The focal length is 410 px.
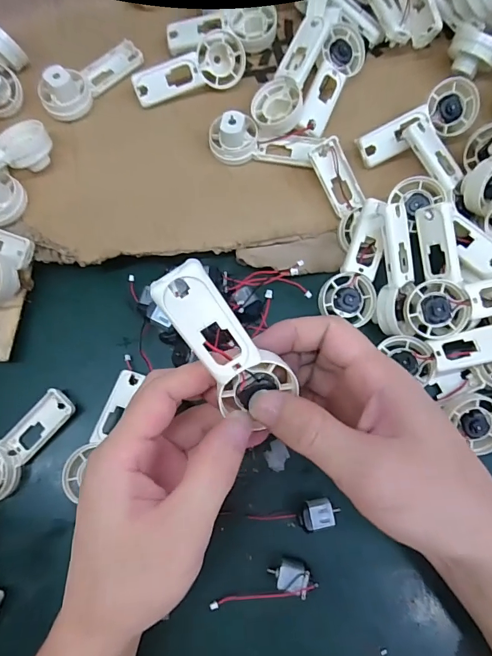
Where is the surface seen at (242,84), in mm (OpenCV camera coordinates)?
(-3, -209, 354)

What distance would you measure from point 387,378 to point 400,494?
0.05m

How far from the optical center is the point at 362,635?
272 mm

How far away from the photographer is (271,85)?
0.33m

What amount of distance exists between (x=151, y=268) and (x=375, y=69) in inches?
10.33

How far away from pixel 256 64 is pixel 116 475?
360 millimetres

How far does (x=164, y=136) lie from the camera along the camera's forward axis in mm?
341

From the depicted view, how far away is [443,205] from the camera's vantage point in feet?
0.92

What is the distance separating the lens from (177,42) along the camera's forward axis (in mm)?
353

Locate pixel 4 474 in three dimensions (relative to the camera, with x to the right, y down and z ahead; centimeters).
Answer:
(-17.3, 10.5, 29.2)

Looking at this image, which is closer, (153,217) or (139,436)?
(139,436)

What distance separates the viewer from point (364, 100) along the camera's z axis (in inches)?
13.96

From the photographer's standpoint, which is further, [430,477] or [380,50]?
[380,50]

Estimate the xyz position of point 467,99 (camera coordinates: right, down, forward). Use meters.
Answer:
(0.170, -0.176, 0.319)

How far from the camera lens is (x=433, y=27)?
329mm

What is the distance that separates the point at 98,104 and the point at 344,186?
0.715 feet

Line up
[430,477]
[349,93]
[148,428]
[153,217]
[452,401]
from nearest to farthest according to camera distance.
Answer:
[430,477], [148,428], [452,401], [153,217], [349,93]

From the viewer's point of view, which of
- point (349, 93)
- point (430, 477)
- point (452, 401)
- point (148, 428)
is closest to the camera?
point (430, 477)

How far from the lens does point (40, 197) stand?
0.33 m

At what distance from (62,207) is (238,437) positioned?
0.802 ft

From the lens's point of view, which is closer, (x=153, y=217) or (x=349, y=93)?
(x=153, y=217)

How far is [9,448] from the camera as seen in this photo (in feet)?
0.99

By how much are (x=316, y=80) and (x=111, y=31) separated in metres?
0.20
